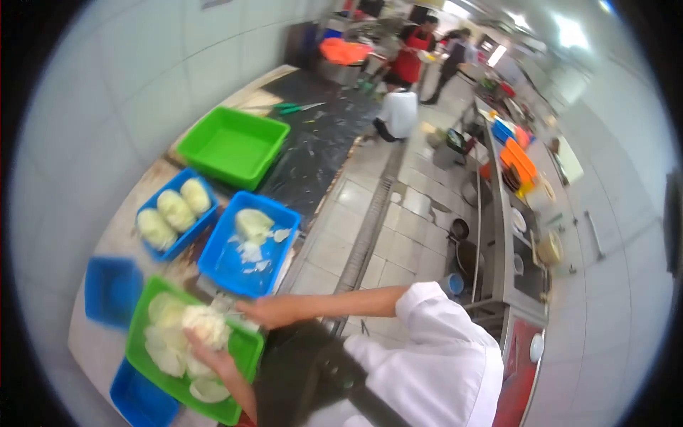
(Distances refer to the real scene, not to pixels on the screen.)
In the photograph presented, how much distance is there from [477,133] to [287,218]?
2.710m

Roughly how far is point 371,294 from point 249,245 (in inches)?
17.03

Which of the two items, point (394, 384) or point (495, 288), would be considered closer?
point (394, 384)

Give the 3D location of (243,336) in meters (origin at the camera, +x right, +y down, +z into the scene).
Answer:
(-0.323, 0.357, 0.561)

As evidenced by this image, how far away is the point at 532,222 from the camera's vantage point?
1423mm

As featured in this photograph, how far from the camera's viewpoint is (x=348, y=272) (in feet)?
5.683

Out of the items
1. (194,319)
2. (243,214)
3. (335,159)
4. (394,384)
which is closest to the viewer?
(394,384)

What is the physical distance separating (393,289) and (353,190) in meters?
1.649

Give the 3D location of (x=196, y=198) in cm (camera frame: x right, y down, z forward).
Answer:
(-50.1, -7.8, 60.1)

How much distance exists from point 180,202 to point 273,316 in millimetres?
502

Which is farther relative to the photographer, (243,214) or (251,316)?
(243,214)

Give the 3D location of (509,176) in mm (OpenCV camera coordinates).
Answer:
(1351, -375, 1414)

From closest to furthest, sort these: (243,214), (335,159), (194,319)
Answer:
(194,319) → (243,214) → (335,159)

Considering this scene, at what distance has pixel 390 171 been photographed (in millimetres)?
2379

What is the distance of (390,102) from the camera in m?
1.869

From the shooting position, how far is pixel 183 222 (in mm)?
570

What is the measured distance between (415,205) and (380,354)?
2080 mm

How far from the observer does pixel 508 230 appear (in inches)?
47.33

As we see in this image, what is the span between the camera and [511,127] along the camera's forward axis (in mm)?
1713

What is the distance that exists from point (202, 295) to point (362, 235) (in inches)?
58.60

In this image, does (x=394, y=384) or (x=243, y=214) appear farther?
(x=243, y=214)

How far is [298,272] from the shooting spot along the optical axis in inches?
63.22

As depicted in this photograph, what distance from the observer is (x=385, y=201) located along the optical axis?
7.064 feet
